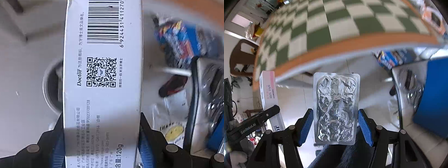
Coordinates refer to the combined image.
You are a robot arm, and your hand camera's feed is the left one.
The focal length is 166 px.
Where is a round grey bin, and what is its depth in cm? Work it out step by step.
Position in the image: (53, 86)
Edges: (52, 110), (53, 61)
Size in the image = √((53 - 52)² + (110 - 61)²) = 49 px
True size ≈ 17.5 cm
Distance from the camera = focal length × true size / size in the image = 166 × 17.5 / 49 = 59.3 cm
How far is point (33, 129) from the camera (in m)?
0.80
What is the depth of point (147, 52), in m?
0.95
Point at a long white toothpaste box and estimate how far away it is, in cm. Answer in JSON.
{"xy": [103, 84], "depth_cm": 9.9}
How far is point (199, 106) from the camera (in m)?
0.53
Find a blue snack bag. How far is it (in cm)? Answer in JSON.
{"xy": [182, 43], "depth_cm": 76.3}
